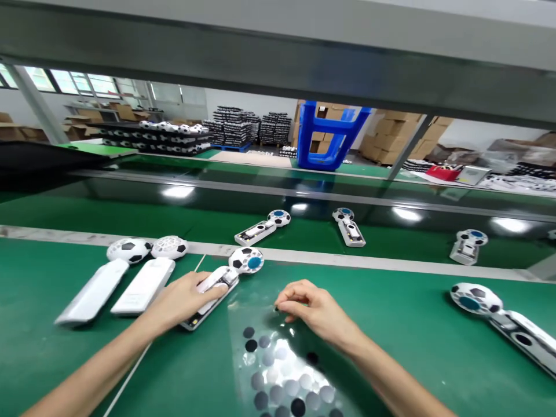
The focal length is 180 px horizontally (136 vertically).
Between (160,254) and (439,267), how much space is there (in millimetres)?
603

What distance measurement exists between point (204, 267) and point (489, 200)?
1781 millimetres

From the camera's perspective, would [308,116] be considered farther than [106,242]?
Yes

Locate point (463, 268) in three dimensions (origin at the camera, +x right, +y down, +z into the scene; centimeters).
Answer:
(44.0, 18.8, 41.5)

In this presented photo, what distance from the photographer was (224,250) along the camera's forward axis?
423mm

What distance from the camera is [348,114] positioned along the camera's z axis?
1.088 meters

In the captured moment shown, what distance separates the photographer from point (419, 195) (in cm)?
145.8

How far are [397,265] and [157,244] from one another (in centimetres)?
51.0

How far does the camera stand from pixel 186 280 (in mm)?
272

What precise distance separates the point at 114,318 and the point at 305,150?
3.604 feet

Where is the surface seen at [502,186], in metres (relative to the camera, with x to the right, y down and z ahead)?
(1.623, -0.212, 1.240)

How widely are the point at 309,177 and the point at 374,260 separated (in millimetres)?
844

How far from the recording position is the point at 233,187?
0.673 m

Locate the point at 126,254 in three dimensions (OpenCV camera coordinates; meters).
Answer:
(-0.269, 0.108, 0.332)

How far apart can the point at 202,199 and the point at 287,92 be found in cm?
157.8

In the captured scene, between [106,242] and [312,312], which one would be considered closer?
[312,312]

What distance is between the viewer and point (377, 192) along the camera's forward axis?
3.574 feet

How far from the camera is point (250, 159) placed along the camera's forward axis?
119.2 centimetres

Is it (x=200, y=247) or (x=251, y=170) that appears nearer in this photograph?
(x=200, y=247)

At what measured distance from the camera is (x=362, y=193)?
3.627 ft

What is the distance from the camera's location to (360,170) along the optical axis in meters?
1.253

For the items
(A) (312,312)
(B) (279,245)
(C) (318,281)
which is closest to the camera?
(A) (312,312)

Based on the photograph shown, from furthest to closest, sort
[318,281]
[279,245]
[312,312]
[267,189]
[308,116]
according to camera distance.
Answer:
[308,116]
[267,189]
[279,245]
[318,281]
[312,312]
